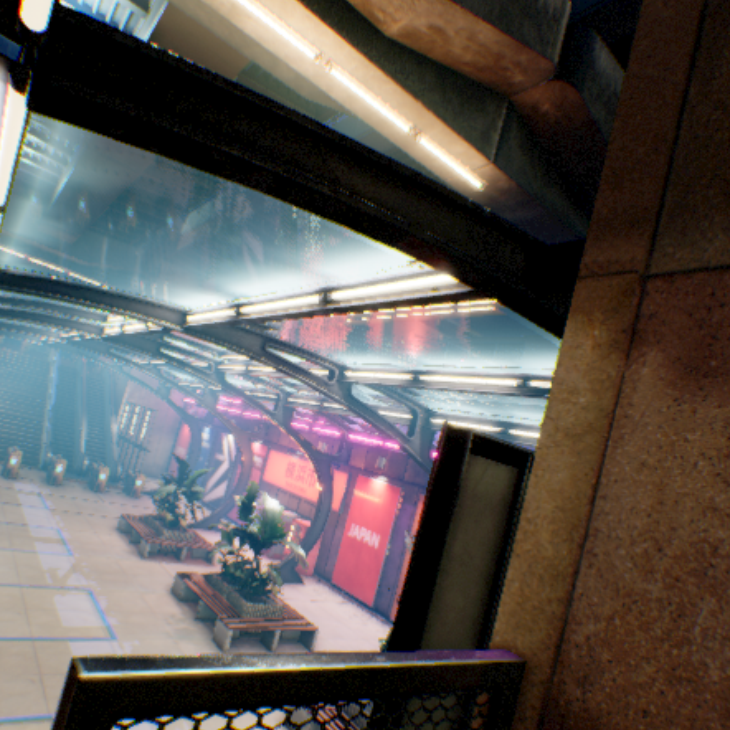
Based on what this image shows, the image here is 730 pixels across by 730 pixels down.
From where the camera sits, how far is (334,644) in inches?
554

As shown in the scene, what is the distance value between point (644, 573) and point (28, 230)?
3919cm

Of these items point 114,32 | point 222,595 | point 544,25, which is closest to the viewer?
point 114,32

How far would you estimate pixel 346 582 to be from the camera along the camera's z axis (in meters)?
19.3

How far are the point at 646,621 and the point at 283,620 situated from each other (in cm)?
1364

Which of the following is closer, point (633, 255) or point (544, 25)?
point (633, 255)

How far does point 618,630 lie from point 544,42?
40.8 feet

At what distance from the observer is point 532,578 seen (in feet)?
5.15

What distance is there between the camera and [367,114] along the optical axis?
11.9m

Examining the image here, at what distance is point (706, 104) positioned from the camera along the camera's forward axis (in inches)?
65.8

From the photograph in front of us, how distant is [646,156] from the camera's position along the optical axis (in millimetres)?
1765

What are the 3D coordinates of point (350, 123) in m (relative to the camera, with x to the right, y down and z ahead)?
(-0.61, -9.08, 21.17)

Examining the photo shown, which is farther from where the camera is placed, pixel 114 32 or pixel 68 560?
pixel 68 560

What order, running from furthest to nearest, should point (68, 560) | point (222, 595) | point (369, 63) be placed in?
point (68, 560)
point (222, 595)
point (369, 63)

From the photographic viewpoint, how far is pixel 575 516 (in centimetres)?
154

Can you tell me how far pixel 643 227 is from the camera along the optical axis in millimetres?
1691

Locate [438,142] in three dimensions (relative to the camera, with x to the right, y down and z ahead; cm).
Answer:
(158, -481, 1231)

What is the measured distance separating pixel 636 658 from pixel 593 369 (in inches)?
31.6

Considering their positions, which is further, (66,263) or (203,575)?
(66,263)

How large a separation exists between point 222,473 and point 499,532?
2924 centimetres

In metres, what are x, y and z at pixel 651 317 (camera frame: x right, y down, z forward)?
(0.81, -0.12, 1.57)

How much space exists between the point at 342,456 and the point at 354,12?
47.2 ft

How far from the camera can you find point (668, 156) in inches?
67.3
